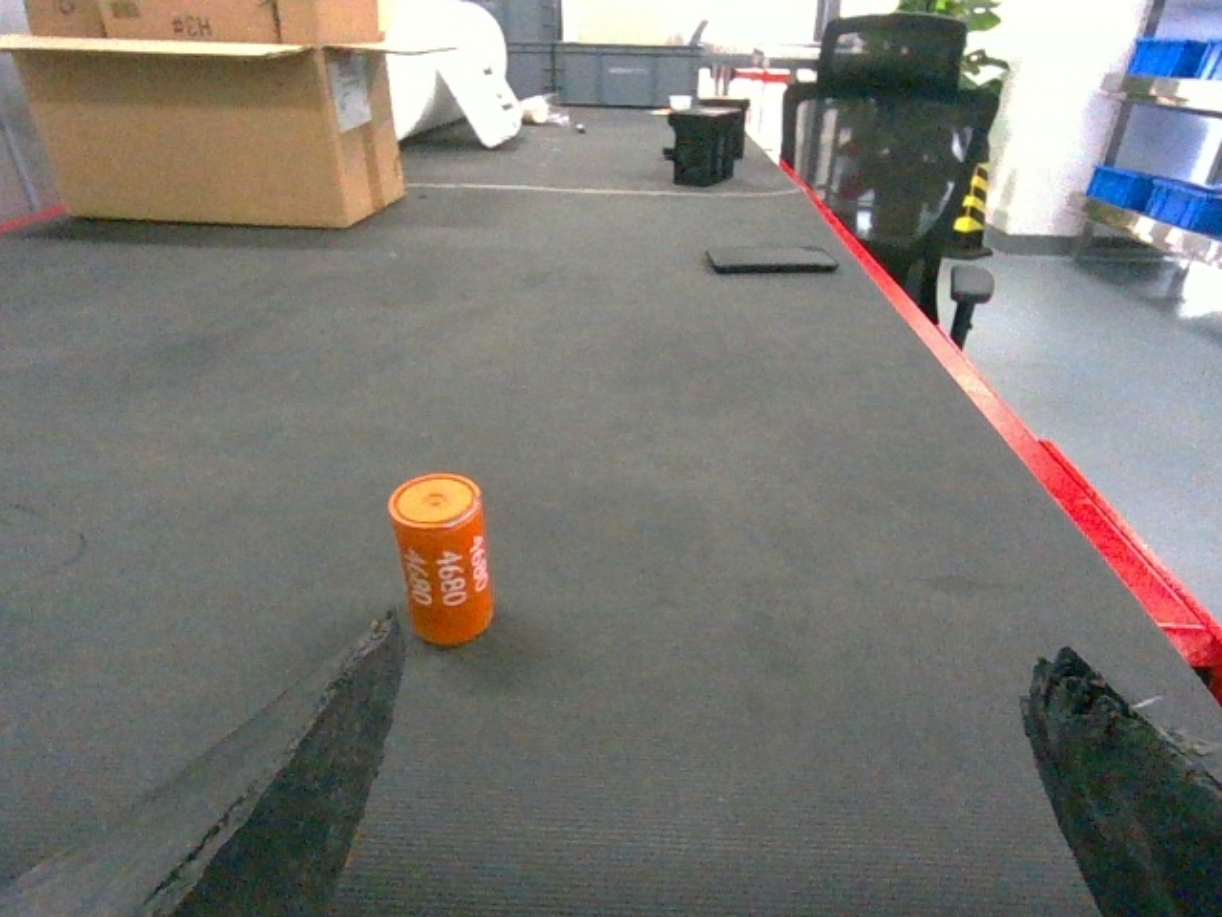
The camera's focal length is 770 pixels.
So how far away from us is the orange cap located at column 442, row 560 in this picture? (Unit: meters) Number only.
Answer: 0.371
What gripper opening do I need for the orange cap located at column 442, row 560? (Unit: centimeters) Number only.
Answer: 4.2
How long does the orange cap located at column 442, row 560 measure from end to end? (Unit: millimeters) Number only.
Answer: 90
